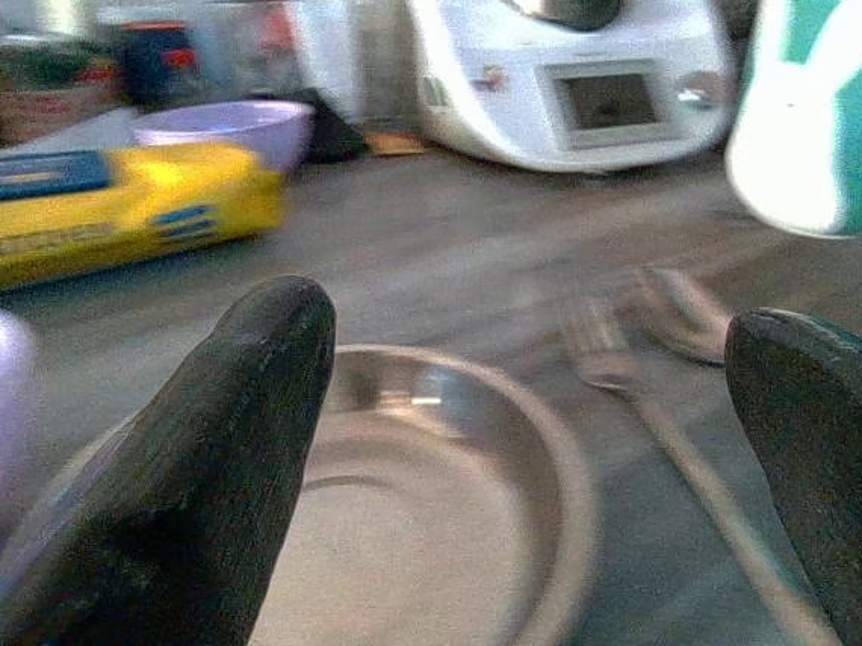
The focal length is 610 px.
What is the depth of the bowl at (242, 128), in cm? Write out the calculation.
Real size ~ 13.3 cm
Edges: (160, 112), (307, 141)
Apparent size = sqrt((307 - 160)**2 + (141 - 112)**2) = 150 px
Depth = focal length * real size / apparent size = 610 * 13.3 / 150 = 54.1 cm
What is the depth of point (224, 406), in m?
0.064
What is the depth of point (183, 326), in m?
0.315
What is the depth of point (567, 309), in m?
0.323
